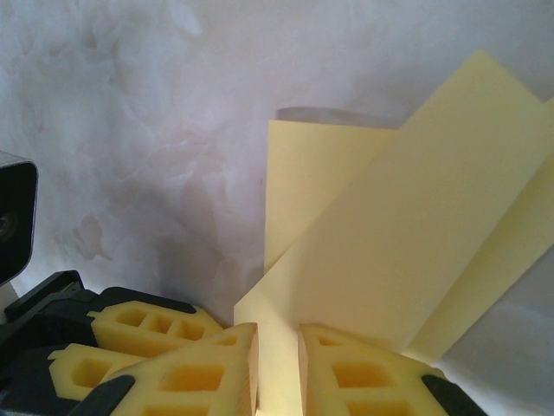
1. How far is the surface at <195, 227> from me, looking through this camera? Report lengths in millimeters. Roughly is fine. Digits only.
140
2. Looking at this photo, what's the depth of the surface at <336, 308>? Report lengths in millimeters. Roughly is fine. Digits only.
94
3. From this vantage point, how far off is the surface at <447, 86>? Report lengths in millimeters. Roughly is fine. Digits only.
74
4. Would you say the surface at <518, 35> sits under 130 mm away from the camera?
Yes.
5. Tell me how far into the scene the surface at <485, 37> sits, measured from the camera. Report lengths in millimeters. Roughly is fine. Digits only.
69
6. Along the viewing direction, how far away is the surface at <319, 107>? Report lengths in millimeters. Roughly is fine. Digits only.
95
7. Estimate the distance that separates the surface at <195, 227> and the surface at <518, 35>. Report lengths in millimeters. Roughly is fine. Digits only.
117
